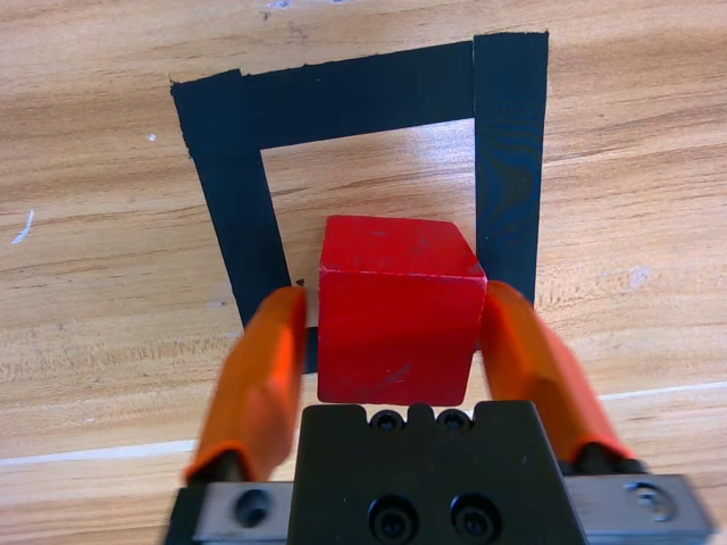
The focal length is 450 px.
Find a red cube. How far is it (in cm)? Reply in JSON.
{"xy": [398, 319], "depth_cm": 11.0}
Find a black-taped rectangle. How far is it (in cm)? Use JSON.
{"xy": [375, 95], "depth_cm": 12.4}
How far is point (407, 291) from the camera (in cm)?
10.6
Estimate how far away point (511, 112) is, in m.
0.126
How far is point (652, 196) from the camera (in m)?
0.138
